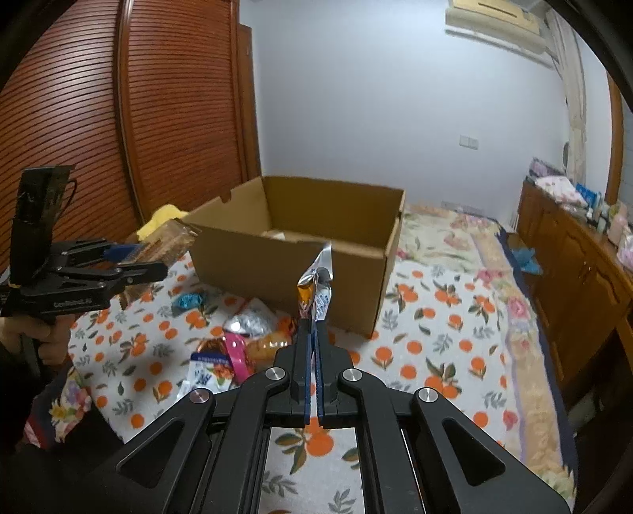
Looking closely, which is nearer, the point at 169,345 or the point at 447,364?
the point at 447,364

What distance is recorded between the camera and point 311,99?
1.802 m

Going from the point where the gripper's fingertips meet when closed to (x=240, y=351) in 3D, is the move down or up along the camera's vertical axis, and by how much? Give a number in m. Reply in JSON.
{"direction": "down", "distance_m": 0.064}

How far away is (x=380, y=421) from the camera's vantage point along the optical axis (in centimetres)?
5.6

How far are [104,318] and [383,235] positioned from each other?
1.805 feet

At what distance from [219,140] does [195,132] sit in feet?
0.586

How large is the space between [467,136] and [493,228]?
3.097ft

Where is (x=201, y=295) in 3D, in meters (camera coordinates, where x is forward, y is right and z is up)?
(0.368, -0.178, -0.055)

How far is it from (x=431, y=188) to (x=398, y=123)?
627 mm

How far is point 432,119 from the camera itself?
5.023ft

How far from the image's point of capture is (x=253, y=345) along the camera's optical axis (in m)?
0.251

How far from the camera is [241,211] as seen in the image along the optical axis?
45.5 centimetres

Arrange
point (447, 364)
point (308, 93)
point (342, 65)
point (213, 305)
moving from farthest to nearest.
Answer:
1. point (308, 93)
2. point (342, 65)
3. point (213, 305)
4. point (447, 364)

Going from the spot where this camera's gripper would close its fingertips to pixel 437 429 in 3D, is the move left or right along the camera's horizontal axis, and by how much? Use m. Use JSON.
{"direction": "right", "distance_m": 0.034}

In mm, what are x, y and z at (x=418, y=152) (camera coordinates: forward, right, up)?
(1737, 905, 916)

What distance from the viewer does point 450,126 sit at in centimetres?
149.6

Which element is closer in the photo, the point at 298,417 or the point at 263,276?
the point at 298,417

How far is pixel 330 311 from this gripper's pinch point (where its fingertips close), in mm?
169

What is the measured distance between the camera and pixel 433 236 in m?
1.070

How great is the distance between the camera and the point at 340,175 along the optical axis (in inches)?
83.88

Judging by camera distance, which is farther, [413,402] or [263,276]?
[263,276]

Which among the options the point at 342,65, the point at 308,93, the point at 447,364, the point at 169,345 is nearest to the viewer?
the point at 447,364

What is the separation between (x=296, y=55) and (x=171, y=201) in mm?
1781

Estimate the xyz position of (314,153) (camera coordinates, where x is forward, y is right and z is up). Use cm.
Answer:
(210.1, 4.3, 100.8)

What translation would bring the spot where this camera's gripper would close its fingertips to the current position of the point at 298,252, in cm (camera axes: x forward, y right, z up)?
(13.0, -1.3, 4.7)

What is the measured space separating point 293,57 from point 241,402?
2427mm

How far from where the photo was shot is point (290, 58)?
5.302 feet
